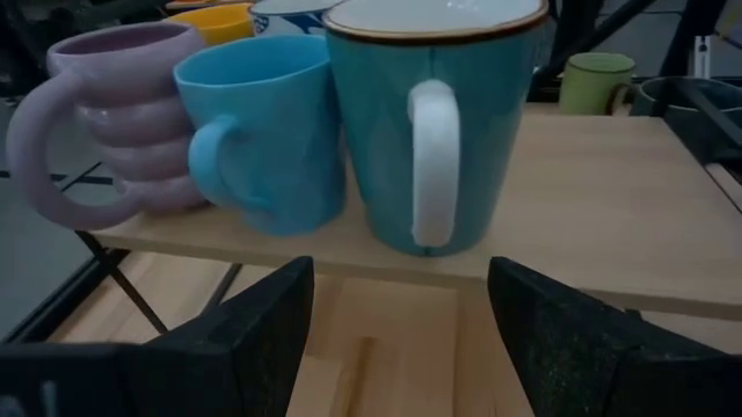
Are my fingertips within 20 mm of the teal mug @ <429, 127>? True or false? false
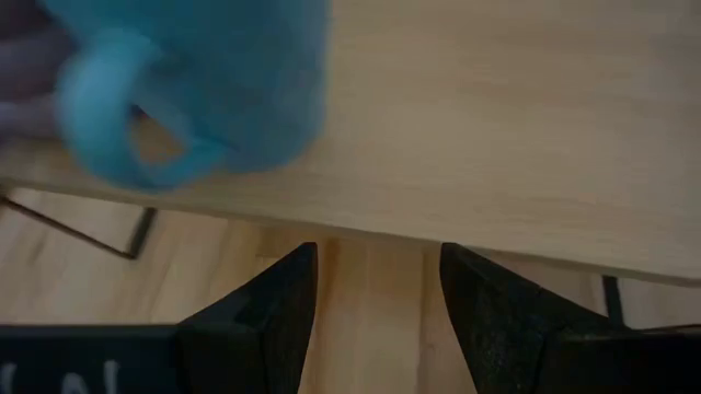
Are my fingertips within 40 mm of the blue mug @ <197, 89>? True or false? false
